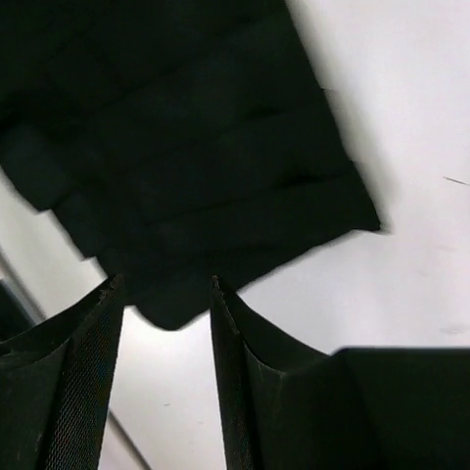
Prompt: From the jaws, how far left or right is the skirt at 182,147 (cm)?
Response: Right 0.6 centimeters.

Prompt: How far is the skirt at 182,147 beyond where the jaws currently end, along the gripper axis?
A) 6.1 centimeters
B) 11.7 centimeters
C) 22.4 centimeters
D) 43.0 centimeters
Response: B)

